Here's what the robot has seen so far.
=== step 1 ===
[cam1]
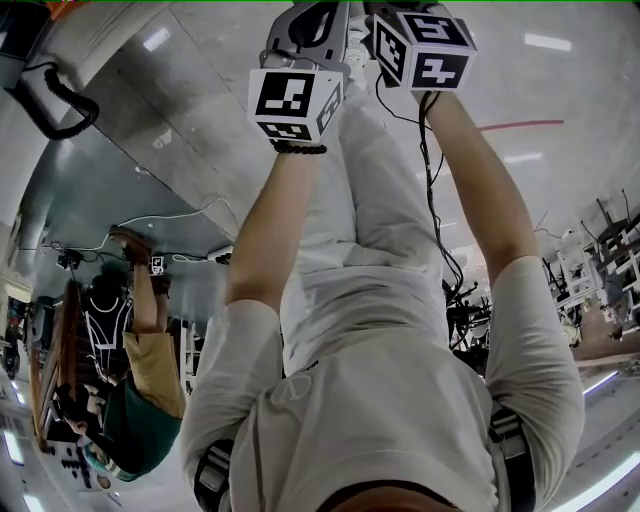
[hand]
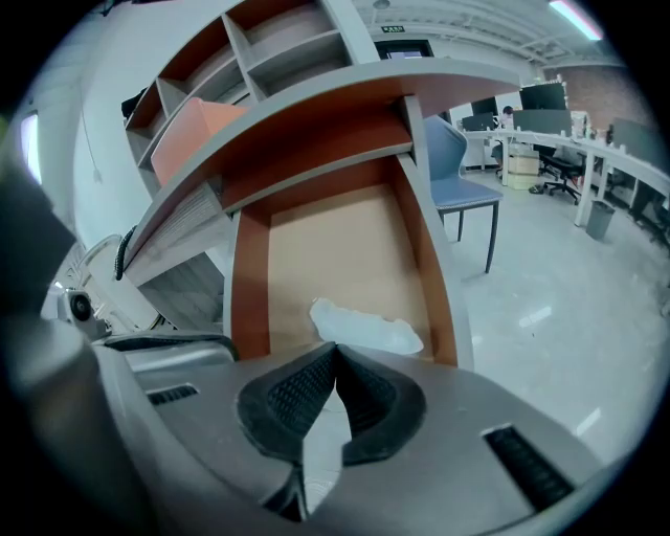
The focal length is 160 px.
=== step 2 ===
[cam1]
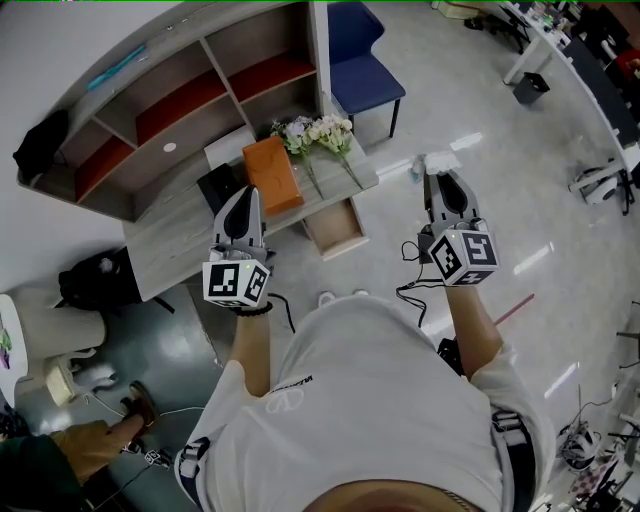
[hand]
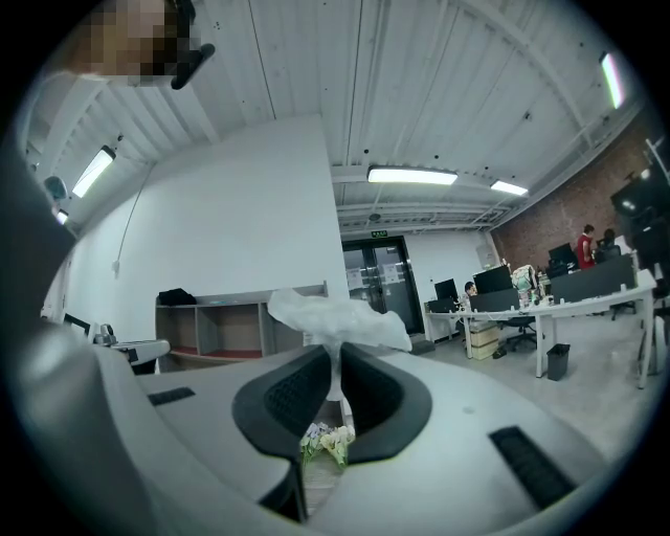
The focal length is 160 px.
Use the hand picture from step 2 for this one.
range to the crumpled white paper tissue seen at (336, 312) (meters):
0.101
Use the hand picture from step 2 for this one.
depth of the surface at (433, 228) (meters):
3.412
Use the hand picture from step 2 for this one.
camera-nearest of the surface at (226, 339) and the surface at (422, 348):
surface at (226, 339)
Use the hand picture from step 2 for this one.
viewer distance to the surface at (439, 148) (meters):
1.579
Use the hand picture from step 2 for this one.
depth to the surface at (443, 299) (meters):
2.563
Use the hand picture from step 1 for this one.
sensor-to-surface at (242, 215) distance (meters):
0.157
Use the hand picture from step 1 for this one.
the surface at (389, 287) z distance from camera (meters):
0.147
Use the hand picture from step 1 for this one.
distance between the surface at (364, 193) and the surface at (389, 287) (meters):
0.116
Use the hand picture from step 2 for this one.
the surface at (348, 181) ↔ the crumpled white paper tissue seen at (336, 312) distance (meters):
2.036
